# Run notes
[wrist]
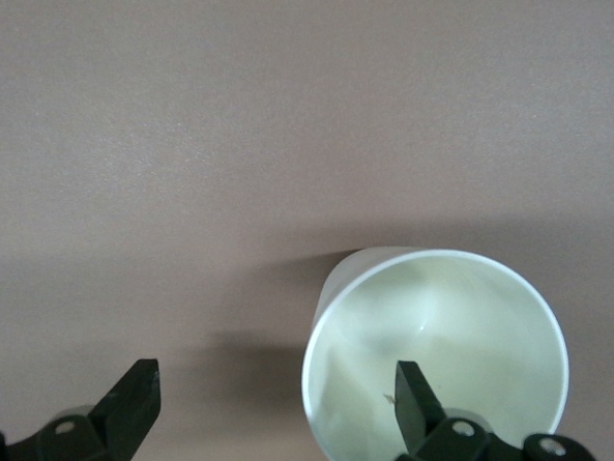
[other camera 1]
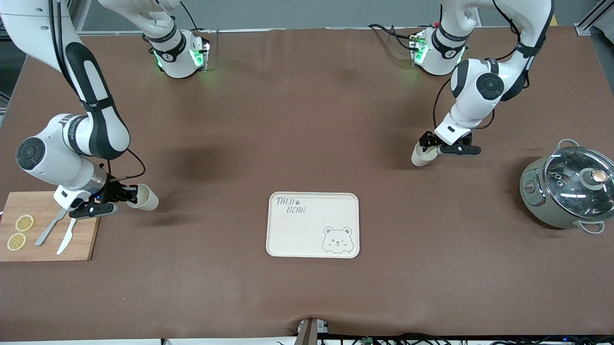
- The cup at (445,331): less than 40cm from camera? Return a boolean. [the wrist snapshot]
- true
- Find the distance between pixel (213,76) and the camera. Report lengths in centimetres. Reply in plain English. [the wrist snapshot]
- I'd estimate 18.7cm.
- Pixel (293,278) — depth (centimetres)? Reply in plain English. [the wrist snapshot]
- Somewhere near 19.5cm.
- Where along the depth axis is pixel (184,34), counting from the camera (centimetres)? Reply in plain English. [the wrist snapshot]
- I'd estimate 18.5cm.
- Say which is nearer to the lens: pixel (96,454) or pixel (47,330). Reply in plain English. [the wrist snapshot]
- Pixel (96,454) is nearer.
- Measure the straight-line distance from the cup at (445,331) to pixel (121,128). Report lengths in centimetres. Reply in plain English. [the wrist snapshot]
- It's about 17.8cm.
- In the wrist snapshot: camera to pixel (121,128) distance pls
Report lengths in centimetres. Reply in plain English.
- Looks like 18.8cm.
